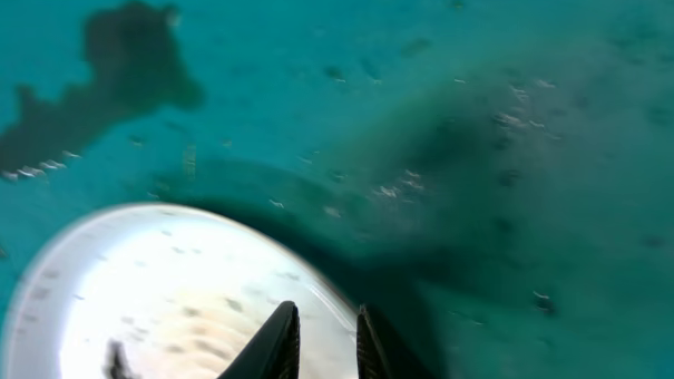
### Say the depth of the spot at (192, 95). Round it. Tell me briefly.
The distance from the camera to the spot at (192, 95) is 5 in.

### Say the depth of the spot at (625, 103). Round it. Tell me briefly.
The distance from the camera to the spot at (625, 103) is 4 in.

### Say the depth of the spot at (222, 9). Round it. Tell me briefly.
The distance from the camera to the spot at (222, 9) is 5 in.

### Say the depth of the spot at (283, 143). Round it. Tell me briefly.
The distance from the camera to the spot at (283, 143) is 5 in.

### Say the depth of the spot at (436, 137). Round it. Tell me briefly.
The distance from the camera to the spot at (436, 137) is 4 in.

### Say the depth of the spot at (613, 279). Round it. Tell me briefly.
The distance from the camera to the spot at (613, 279) is 4 in.

